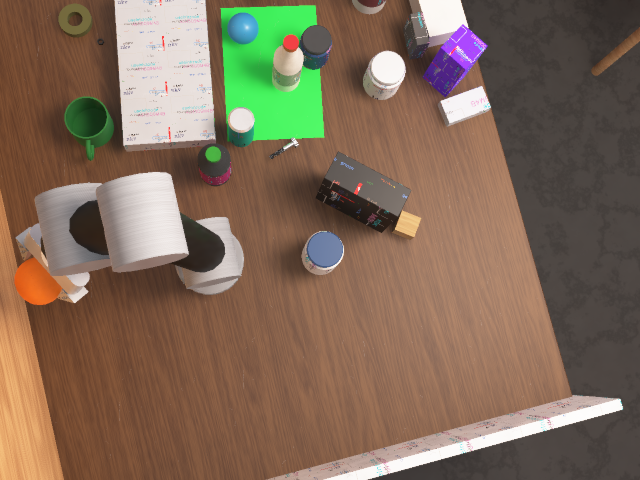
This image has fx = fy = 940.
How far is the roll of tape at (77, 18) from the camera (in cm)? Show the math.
Real span: about 6.7 cm
Edges: (61, 27), (89, 13)
Span in pixels = sqrt((89 - 61)^2 + (27 - 13)^2) = 31 px
Distance = focal length * real span / span in pixels = 940 * 6.7 / 31 = 203.2 cm
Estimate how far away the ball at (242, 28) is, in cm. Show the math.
Real span: about 6.6 cm
Edges: (231, 17), (254, 39)
Span in pixels = sqrt((254 - 231)^2 + (39 - 17)^2) = 32 px
Distance = focal length * real span / span in pixels = 940 * 6.6 / 32 = 193.9 cm
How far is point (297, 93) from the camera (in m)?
2.03
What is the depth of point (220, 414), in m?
1.93
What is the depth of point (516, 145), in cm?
269.7
